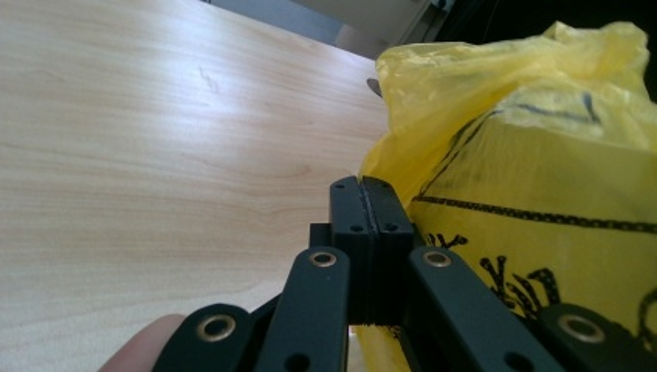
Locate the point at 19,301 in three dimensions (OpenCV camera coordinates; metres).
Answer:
(-0.124, 0.046, 0.134)

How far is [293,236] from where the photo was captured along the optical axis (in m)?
0.223

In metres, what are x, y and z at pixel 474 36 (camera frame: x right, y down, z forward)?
(0.604, -0.618, 1.379)

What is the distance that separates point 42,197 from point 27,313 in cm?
5.8

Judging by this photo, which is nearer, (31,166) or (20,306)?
(20,306)

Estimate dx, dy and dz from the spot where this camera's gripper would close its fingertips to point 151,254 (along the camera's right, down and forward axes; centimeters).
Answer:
(-10.0, 2.8, 5.7)

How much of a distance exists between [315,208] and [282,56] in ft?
0.716

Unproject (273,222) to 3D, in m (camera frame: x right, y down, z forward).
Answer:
(-0.036, 0.024, 0.222)

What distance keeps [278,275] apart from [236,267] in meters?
0.025

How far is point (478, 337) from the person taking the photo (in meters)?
0.052

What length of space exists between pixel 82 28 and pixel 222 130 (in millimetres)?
133

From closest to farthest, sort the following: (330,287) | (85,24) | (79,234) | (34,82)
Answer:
1. (330,287)
2. (79,234)
3. (34,82)
4. (85,24)

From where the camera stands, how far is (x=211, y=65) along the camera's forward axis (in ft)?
0.999

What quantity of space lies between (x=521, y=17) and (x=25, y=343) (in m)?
1.577

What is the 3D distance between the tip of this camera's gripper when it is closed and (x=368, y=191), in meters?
0.007

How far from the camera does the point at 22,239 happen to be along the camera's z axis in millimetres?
148

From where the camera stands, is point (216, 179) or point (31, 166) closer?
point (31, 166)

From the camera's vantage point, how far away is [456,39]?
4.650 ft

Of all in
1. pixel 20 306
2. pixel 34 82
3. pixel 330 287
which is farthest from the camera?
pixel 34 82

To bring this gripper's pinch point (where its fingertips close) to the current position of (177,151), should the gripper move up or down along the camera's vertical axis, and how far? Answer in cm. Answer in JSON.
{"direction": "up", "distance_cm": 3.1}

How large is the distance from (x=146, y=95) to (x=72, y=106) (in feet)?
0.156

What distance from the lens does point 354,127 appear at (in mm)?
356

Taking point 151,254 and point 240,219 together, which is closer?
point 151,254

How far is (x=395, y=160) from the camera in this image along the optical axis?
13.2 cm

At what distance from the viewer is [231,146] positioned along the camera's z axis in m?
0.249

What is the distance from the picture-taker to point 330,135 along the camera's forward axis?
0.323 metres

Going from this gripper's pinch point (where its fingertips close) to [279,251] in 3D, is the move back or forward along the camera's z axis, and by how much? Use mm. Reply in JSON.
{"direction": "forward", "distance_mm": 96}
